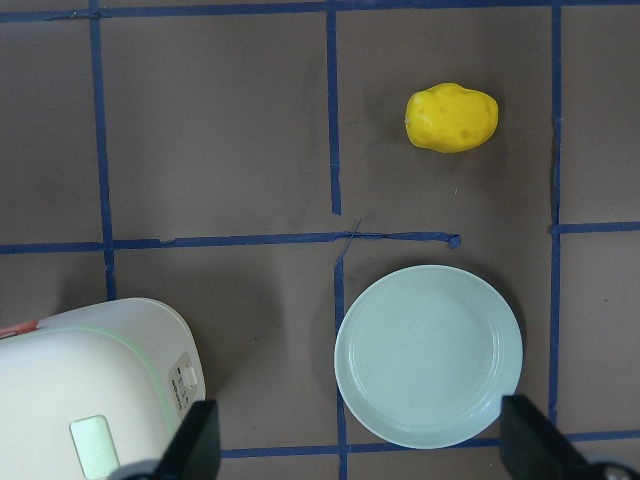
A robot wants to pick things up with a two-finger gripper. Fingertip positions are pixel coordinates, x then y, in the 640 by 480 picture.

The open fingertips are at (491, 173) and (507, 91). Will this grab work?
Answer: No

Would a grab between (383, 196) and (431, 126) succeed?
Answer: No

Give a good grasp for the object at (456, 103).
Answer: [[436, 162], [458, 77]]

